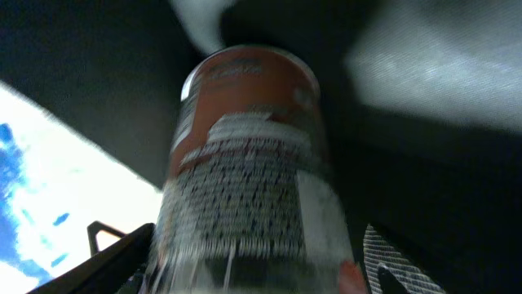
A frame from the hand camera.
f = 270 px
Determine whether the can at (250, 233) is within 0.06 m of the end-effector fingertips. Yes
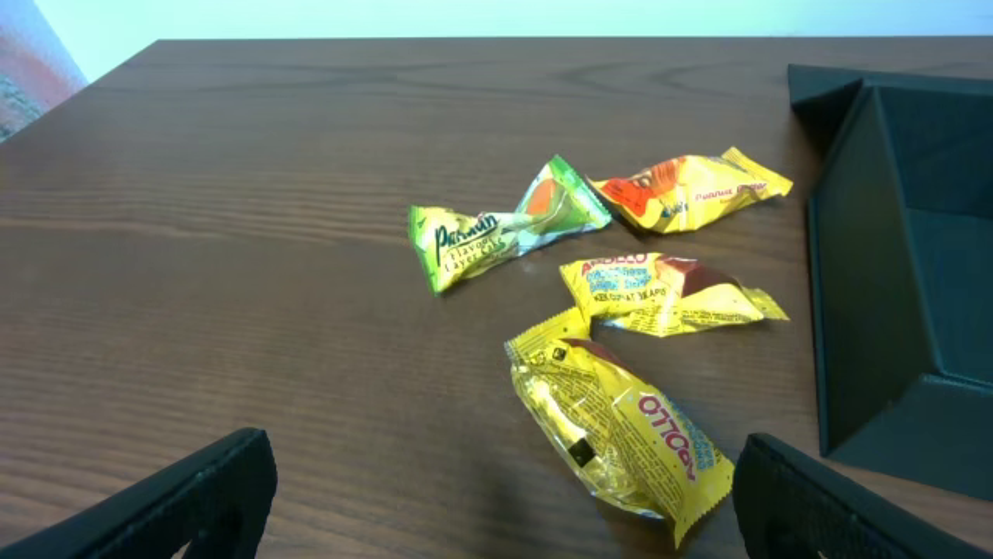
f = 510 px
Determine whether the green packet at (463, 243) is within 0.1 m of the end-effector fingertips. No
